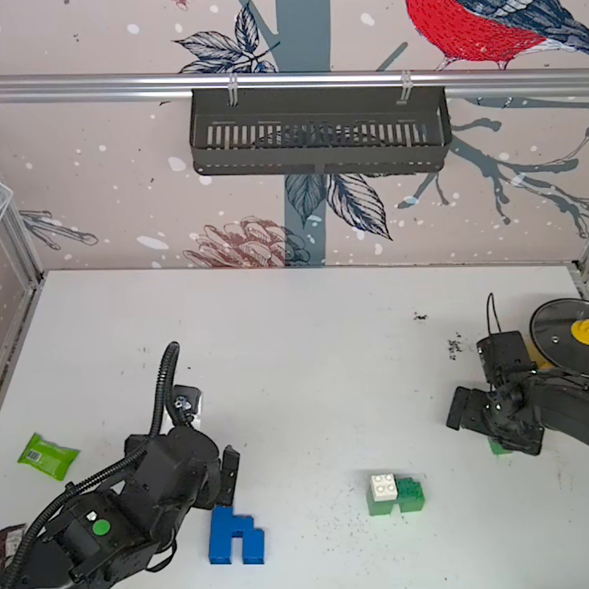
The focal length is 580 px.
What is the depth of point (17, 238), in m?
1.173
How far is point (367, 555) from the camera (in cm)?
86.1
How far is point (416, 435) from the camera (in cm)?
98.8
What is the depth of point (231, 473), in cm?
70.8
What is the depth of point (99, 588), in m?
0.524
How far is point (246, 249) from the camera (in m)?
1.241
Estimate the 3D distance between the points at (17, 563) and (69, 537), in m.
0.051
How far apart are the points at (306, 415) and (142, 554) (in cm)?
49.5
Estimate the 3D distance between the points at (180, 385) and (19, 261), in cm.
70.9
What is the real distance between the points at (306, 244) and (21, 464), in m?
0.679
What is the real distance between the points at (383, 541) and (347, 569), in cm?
7.1
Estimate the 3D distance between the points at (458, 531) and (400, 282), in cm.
55.0
